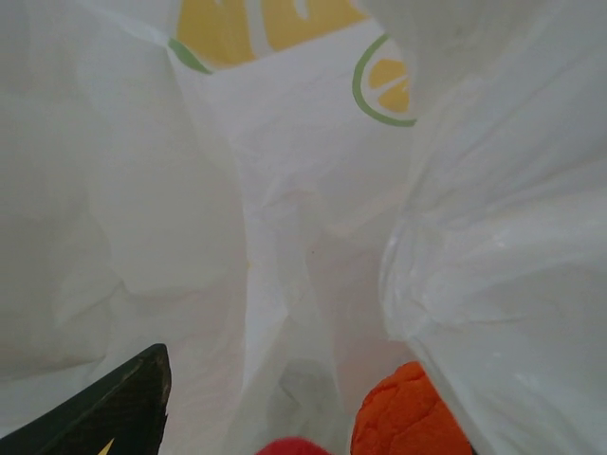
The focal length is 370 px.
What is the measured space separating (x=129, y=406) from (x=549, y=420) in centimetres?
7.8

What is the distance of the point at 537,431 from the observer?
0.063 metres

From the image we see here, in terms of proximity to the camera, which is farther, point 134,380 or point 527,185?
point 527,185

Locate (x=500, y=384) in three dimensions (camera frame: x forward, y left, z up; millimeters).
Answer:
(75, -40, -32)

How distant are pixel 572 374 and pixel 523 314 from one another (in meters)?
0.027

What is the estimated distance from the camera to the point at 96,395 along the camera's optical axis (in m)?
0.067

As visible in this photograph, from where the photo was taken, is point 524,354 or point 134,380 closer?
point 134,380

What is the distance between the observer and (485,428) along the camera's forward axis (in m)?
0.082

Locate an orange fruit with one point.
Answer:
(408, 419)

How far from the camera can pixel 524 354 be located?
152mm

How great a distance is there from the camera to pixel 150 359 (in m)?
0.084

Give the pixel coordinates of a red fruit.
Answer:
(289, 445)

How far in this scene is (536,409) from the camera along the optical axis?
0.210 feet

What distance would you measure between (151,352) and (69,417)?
0.027m

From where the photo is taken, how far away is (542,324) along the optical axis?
0.507ft

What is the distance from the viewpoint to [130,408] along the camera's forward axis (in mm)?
75

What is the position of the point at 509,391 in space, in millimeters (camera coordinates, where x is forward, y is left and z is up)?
(72, -40, -32)
